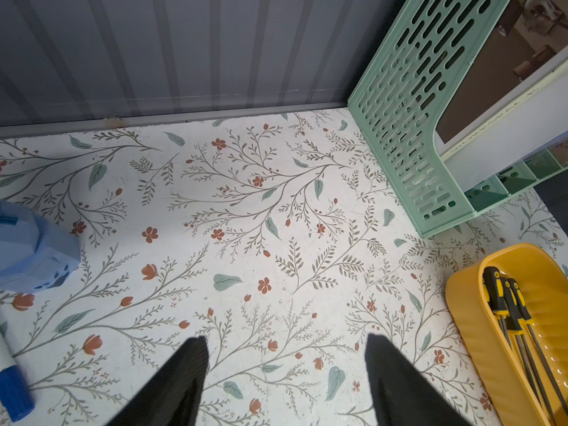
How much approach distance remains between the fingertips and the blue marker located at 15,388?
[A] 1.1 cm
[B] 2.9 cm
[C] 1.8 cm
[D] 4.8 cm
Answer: D
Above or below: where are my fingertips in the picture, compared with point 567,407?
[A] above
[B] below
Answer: A
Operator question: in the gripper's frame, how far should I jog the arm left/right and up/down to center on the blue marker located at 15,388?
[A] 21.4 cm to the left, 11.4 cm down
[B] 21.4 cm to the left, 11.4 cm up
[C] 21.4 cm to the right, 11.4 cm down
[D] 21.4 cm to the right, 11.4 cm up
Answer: A
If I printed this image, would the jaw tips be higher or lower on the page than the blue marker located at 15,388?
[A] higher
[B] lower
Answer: A
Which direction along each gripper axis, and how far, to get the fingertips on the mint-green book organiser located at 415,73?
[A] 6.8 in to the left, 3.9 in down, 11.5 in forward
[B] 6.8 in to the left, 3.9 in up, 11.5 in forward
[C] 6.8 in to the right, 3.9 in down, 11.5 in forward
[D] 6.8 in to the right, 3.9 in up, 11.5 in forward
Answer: D
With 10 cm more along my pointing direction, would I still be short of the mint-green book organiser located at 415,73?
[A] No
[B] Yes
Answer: B
